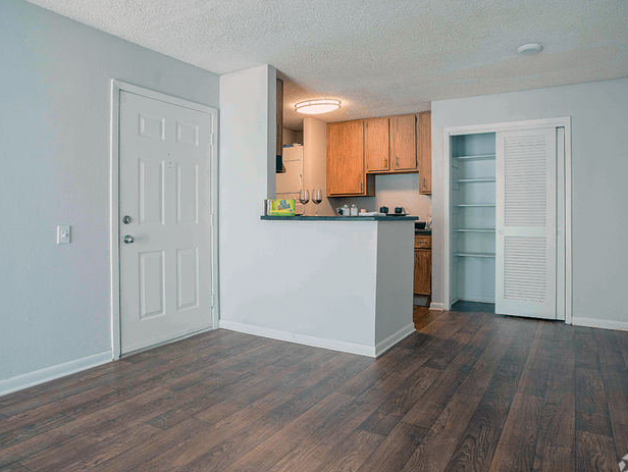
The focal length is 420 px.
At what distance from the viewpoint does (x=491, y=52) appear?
3.56m

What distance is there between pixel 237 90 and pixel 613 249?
4.06 meters

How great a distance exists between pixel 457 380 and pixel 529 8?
257cm

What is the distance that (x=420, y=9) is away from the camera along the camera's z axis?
284cm

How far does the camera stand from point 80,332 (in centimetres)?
304

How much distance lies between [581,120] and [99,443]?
4.93 m

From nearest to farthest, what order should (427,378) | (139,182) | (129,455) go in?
1. (129,455)
2. (427,378)
3. (139,182)

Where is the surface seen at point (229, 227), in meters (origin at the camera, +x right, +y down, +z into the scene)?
(-0.83, -0.08, 4.12)

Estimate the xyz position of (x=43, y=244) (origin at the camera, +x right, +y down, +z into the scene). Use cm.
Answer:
(-182, 5, 283)

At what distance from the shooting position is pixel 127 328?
337cm

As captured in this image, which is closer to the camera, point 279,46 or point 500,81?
point 279,46

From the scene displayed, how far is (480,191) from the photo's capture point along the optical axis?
5618 mm

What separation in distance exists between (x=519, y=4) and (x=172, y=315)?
360 centimetres

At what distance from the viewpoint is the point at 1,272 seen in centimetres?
263

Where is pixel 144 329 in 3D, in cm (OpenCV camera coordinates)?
(-142, 78, 349)

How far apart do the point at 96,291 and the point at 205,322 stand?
1166mm

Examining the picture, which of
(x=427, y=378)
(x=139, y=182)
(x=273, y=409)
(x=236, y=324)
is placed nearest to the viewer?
(x=273, y=409)

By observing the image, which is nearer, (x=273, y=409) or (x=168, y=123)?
(x=273, y=409)

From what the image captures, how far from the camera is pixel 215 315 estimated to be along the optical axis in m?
4.16

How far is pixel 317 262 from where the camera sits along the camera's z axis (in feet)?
11.7

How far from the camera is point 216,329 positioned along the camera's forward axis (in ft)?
13.6

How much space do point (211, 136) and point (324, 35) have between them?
150cm
